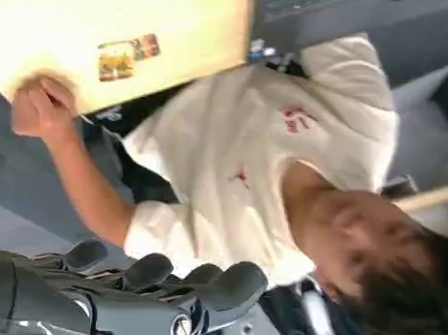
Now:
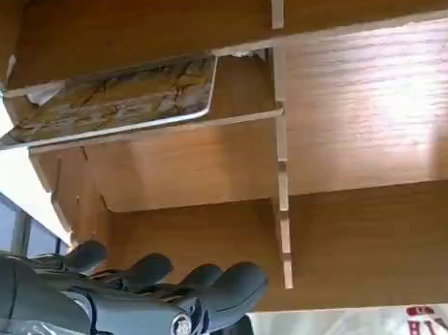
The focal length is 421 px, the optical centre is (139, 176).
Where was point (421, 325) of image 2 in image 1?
[295, 122]
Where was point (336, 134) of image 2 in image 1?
out of view
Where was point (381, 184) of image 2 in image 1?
out of view
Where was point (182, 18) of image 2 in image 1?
out of view
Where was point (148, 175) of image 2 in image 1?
out of view
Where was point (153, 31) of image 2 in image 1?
out of view
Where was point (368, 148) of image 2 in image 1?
out of view
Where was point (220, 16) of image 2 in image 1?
out of view
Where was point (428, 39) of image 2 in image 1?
out of view
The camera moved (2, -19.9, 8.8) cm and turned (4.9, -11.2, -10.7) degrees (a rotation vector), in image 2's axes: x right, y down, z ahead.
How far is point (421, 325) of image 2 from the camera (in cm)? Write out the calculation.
In image 1: (295, 122)
Lens distortion: small
With the camera's turn undone = (295, 122) rotated by (-4.9, 11.2, 10.7) degrees = (401, 195)
Shift in y = 195 - 325 = -130 px
Pixels from centre = 195 - 176 = 19 px
Depth = (focal length × move down - pixels from centre × move ahead) / shift = (421 × (-19.9) - 19 × 8.8) / (-130) = (-8377.9 - 167.2) / (-130) = -8545.1 / (-130) = 65.7 cm
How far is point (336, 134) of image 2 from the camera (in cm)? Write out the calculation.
In image 1: out of view, so can't triangulate
Depth ≈ 20.4 cm
